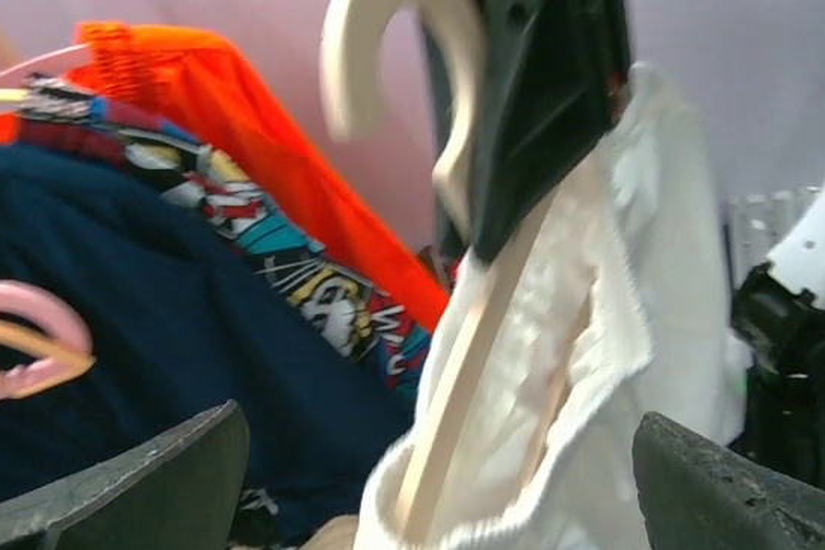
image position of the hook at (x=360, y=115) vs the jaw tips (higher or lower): Higher.
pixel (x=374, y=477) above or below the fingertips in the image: Below.
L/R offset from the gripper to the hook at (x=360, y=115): Left: 2 cm.
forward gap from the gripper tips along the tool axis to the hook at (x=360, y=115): 8 cm.
